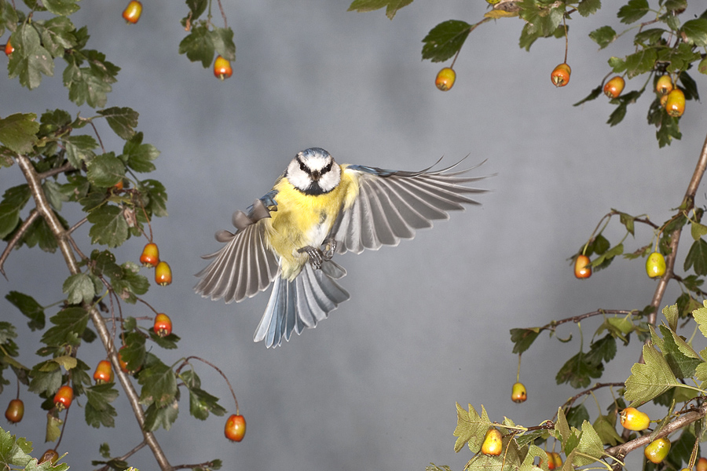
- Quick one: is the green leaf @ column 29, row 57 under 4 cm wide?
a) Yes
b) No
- a) Yes
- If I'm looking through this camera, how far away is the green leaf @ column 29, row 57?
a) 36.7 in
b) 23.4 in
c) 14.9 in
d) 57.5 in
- b) 23.4 in
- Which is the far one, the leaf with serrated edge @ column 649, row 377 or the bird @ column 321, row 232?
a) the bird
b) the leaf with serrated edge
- a) the bird
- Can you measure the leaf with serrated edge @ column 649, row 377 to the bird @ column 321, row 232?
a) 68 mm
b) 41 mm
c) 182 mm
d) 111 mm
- c) 182 mm
